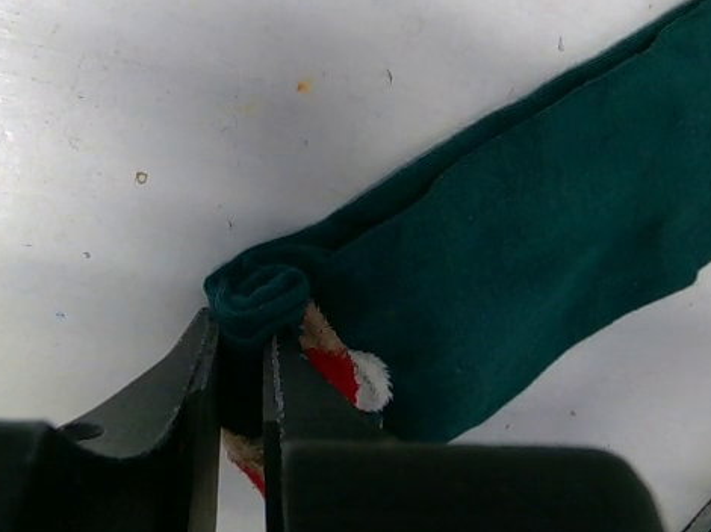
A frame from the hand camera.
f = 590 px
**Question:** How far must the arm move sideways so the gripper is aligned with the dark teal fabric sock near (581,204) (centimeters)? Format: JSON Use signs: + is right.
**Answer:** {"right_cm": 9.4}

**Question:** What's the approach-axis offset to the dark teal fabric sock from the fingertips (centimeters)? Format: JSON
**Answer:** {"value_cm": 3.8}

